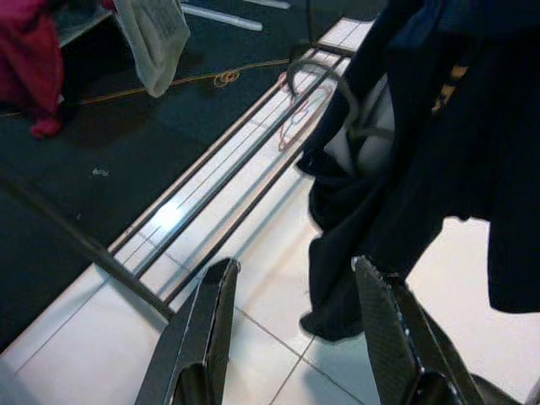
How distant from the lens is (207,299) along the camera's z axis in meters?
0.085

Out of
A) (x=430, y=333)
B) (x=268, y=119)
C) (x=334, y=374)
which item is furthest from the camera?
(x=268, y=119)

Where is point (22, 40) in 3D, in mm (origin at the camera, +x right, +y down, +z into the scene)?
(-832, -535, 1127)

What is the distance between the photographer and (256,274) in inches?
35.67

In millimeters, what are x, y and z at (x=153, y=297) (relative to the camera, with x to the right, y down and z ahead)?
(-252, 199, 715)

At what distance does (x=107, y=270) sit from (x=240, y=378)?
0.399 m

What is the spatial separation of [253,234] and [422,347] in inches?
35.78

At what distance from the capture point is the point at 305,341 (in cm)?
80.1

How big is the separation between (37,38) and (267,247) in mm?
1048

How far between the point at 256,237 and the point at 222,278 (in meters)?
0.876

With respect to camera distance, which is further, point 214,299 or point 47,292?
point 47,292

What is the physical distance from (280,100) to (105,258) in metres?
0.906

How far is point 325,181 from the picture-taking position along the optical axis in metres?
0.346

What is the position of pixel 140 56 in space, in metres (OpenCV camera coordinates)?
(-0.147, -0.161, 0.375)

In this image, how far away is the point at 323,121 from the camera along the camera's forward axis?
324 mm

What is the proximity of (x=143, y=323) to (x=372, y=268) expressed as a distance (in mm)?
910

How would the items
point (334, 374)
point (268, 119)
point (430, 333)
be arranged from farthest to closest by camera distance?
point (268, 119) → point (334, 374) → point (430, 333)

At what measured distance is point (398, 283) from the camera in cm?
8.8

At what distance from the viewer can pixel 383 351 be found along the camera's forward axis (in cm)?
8.5

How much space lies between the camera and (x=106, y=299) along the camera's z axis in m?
0.929

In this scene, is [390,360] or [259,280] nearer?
[390,360]

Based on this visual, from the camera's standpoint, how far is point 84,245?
532 millimetres
